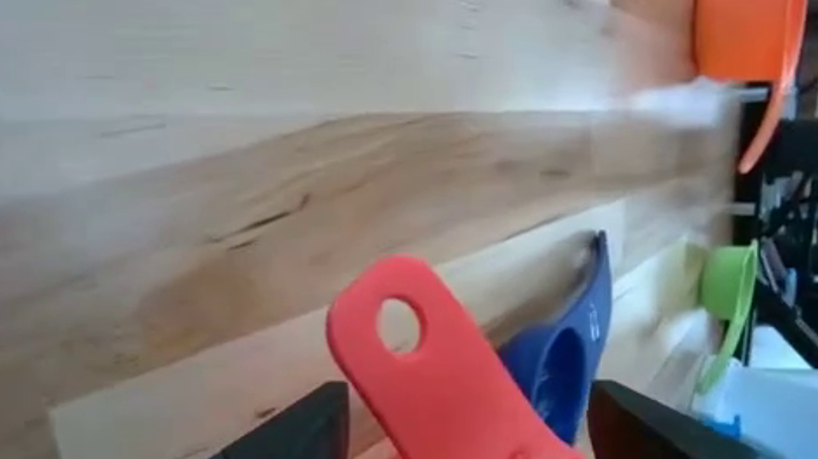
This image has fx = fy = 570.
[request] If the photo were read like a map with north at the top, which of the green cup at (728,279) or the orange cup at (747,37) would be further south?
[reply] The green cup
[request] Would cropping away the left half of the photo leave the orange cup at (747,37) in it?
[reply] Yes
